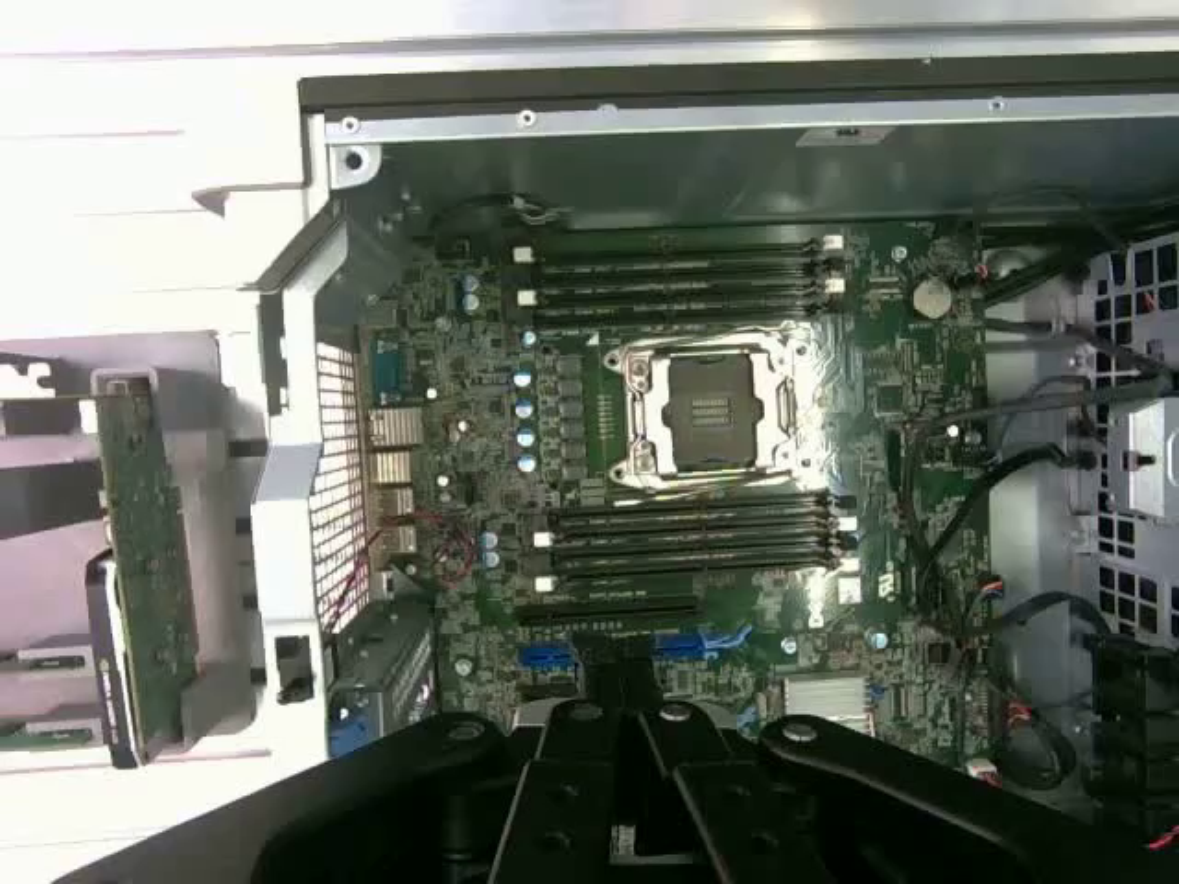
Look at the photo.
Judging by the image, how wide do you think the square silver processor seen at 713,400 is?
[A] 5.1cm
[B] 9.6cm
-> B
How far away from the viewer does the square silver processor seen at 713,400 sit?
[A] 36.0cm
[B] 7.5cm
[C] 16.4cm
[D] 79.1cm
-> A
